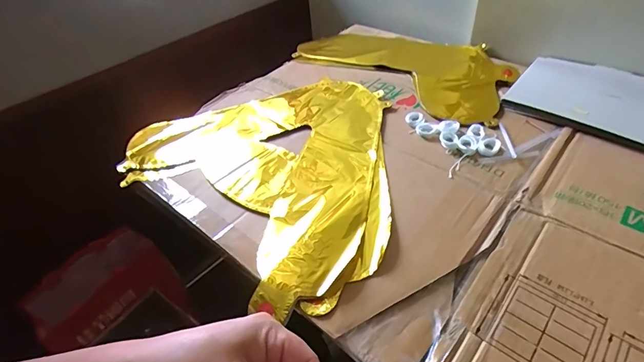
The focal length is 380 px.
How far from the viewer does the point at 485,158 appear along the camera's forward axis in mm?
491

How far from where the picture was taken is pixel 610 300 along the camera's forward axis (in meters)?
0.341

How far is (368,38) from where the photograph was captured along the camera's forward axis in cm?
76.5

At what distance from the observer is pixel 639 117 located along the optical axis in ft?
1.708

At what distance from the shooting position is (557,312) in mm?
339

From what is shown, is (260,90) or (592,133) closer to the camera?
(592,133)

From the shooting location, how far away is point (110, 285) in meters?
0.998

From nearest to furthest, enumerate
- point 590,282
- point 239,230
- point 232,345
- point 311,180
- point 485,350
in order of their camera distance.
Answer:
point 232,345
point 485,350
point 590,282
point 239,230
point 311,180

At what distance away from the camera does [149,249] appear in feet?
3.234

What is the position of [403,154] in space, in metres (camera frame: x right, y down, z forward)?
(0.110, -0.035, 0.511)

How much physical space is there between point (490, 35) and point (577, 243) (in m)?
0.469

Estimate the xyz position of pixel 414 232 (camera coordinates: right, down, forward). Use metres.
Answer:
(0.098, 0.055, 0.407)

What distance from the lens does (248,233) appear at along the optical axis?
0.426 meters

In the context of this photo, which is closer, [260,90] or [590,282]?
[590,282]

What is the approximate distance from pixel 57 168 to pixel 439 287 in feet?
2.521

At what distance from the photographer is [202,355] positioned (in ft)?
0.746

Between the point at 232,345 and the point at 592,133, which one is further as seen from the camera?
the point at 592,133

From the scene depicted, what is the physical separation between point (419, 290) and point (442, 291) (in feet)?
0.073

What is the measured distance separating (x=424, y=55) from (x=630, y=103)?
325mm

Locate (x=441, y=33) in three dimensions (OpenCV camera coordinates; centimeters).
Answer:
(41.6, -51.5, 133.1)

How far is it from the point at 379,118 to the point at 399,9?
86.8 centimetres

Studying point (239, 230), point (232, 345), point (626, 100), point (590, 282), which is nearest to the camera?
point (232, 345)

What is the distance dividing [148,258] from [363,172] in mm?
758
